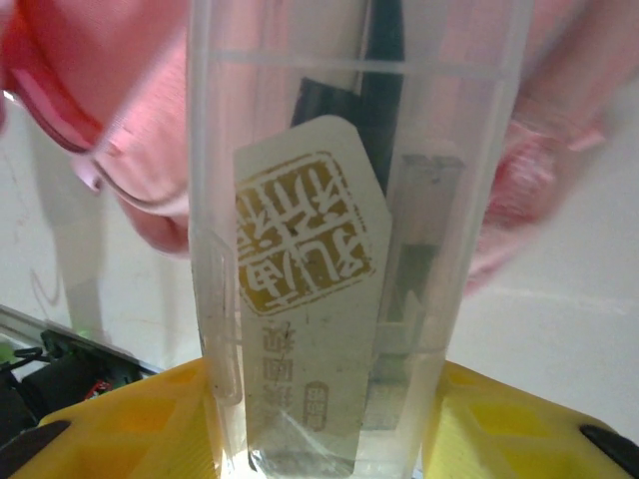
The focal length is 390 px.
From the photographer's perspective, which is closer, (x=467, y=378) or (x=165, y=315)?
(x=467, y=378)

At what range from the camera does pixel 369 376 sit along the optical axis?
7.6 cm

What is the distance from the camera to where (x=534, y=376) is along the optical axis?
0.200 m

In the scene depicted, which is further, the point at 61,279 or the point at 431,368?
the point at 61,279

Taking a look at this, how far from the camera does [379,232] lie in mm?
70

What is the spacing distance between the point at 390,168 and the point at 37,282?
22.56 inches

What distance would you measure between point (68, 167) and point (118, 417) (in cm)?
37.6

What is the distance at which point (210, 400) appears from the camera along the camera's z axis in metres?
0.078

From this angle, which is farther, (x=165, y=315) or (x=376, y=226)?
(x=165, y=315)

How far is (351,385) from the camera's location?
77 mm

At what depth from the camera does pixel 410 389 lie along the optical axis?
78mm

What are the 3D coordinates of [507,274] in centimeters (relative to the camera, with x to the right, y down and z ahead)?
(9.3, 1.7, 19.1)

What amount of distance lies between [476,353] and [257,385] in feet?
0.561

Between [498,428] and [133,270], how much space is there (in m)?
0.363

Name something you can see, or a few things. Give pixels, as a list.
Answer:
- clear case (349, 200)

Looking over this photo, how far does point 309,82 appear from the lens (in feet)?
0.218

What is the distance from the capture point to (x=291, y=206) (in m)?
0.068

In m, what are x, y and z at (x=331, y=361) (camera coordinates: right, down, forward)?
(0.003, 0.023, 0.075)
